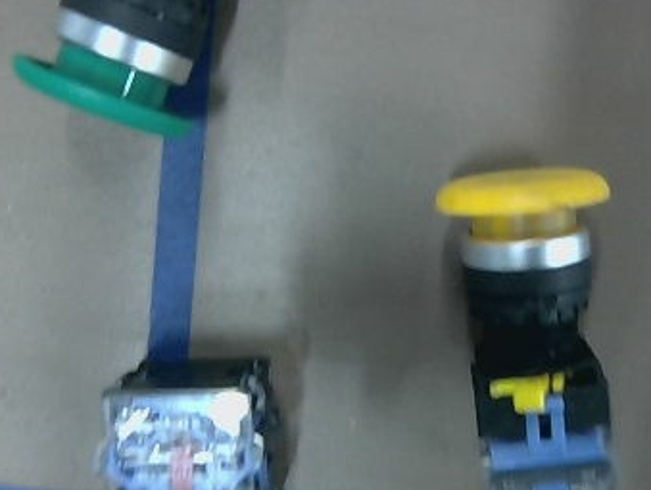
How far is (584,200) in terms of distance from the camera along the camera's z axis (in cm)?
18.3

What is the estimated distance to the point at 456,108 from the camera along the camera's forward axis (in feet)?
0.698

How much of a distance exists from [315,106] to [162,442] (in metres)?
0.085

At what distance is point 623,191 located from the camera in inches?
8.33

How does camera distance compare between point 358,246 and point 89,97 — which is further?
point 358,246

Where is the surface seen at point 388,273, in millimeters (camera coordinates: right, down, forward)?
(16, 7, 221)

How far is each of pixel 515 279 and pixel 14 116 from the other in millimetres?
126

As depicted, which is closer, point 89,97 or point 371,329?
point 89,97

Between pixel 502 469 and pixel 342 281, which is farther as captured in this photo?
pixel 342 281

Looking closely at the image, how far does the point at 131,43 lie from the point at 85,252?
0.062 metres

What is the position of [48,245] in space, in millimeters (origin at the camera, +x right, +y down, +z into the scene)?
(-67, 0, 229)

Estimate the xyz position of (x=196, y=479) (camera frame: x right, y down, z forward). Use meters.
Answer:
(-0.028, 0.052, 0.202)

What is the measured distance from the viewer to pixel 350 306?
8.79 inches

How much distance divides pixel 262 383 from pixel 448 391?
4.8 centimetres

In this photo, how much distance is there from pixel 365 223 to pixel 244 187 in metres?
0.031

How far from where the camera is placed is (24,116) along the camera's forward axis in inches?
8.83

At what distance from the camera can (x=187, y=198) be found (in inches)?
8.79

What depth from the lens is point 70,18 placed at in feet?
0.619

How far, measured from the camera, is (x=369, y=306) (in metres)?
0.223

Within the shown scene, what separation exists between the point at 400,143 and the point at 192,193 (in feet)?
0.170

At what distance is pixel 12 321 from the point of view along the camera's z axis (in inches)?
9.16
